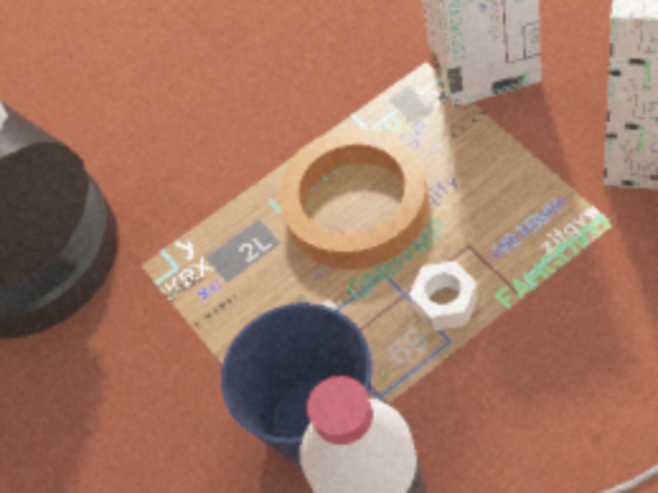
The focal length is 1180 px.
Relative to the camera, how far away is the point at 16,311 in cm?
80.8

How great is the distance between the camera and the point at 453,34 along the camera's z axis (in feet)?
2.66

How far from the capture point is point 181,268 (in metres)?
0.84

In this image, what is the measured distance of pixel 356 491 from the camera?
0.59 metres

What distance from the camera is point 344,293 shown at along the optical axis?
0.81 meters

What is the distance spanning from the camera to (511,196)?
0.83 meters

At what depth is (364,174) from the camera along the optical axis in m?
0.86

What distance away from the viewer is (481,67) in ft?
2.78
